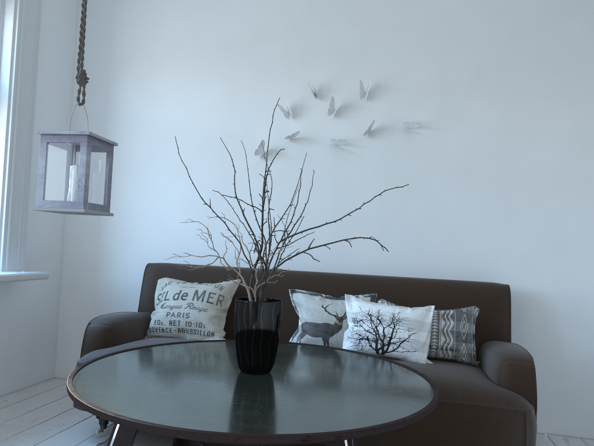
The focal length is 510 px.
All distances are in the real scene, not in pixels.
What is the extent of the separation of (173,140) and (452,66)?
1.82m

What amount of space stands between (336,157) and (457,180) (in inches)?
29.2

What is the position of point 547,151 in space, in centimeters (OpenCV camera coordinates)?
(143, -46, 295)

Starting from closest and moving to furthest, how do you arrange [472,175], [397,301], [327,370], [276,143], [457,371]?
[327,370]
[457,371]
[397,301]
[472,175]
[276,143]

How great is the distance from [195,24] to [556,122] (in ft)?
7.67

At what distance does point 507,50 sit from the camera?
3.01 m

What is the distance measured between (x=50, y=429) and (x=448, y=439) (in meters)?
1.92

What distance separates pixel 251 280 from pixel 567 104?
7.12 ft

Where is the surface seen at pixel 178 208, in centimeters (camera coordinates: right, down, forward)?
(-78, -16, 340)

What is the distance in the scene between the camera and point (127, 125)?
350 centimetres

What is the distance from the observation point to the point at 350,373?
1972mm

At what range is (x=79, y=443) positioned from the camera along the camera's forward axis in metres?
2.43

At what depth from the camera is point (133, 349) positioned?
2.21 metres

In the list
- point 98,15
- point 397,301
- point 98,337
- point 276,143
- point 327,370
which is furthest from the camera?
point 98,15

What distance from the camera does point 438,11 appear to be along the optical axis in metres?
3.10

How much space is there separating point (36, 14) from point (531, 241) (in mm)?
3246

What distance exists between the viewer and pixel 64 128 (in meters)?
3.53

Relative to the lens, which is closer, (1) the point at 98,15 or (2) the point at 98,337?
(2) the point at 98,337

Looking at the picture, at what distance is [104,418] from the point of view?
1381 mm

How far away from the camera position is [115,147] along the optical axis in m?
3.51

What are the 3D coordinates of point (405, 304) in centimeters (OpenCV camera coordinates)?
(59, 39, 281)

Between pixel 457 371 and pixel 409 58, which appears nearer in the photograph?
pixel 457 371

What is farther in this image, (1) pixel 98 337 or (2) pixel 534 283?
(2) pixel 534 283
